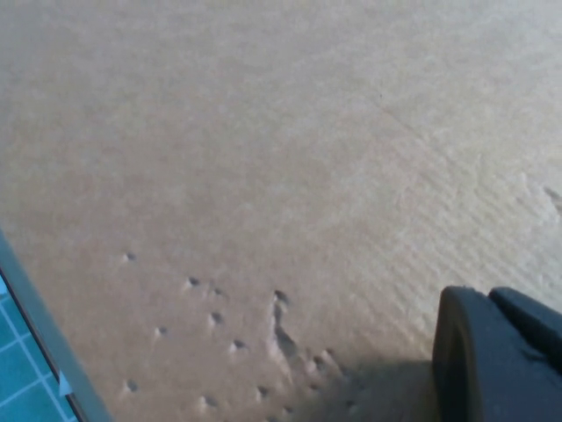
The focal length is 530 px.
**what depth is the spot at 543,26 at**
20.9 cm.

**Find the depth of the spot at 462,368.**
9.6 cm.

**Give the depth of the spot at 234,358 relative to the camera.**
12.1 cm.

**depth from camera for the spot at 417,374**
12.3 cm.

